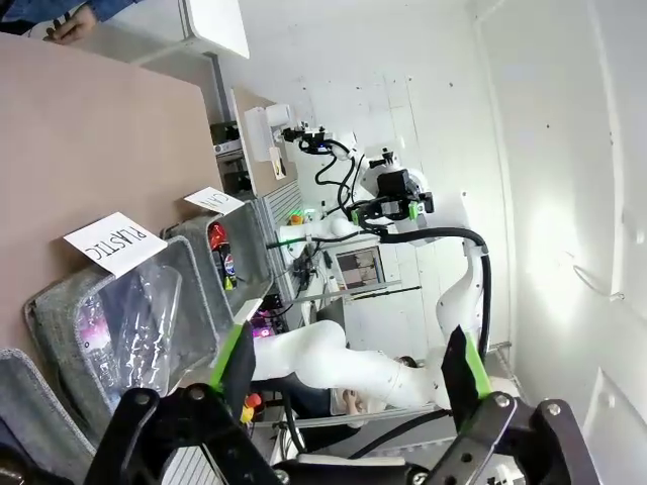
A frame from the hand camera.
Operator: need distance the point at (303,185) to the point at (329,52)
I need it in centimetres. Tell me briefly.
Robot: approx 126 centimeters
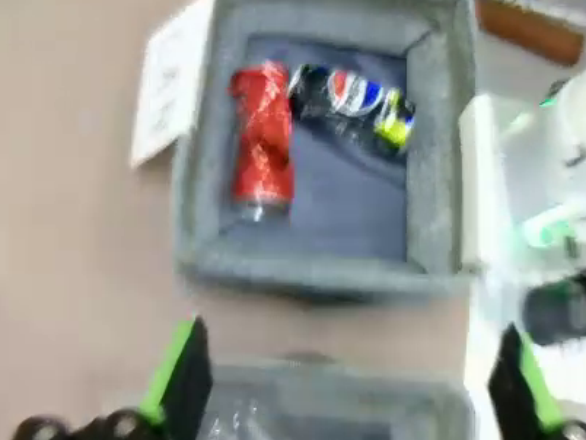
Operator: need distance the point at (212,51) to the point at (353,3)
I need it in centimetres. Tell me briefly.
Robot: approx 14 centimeters
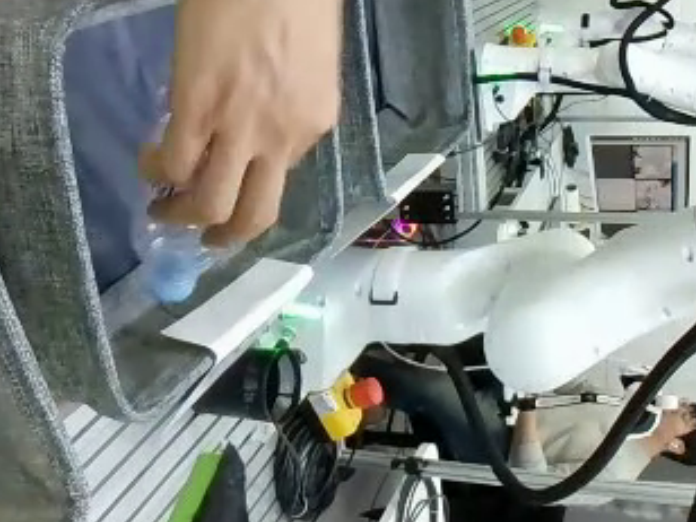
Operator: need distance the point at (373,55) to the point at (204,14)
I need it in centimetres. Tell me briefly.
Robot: approx 61 centimeters
